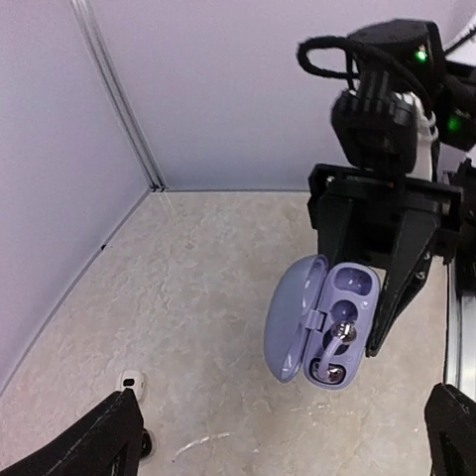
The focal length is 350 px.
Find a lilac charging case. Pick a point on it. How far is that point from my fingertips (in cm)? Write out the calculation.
Where the fingertips would meet: at (282, 411), depth: about 9.4 cm
Lilac charging case: at (314, 297), depth: about 15.9 cm
Ahead = object depth - fingertip depth = 15.9 - 9.4 = 6.5 cm
Right of the fingertips: about 1.6 cm
Down from the fingertips: about -2.4 cm
Straight-line distance = sqrt(ahead^2 + right^2 + down^2) = sqrt(6.5^2 + 1.6^2 + (-2.4)^2) = 7.1 cm
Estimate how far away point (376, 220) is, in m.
0.20
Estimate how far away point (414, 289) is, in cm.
20.0
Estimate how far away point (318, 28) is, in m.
0.54
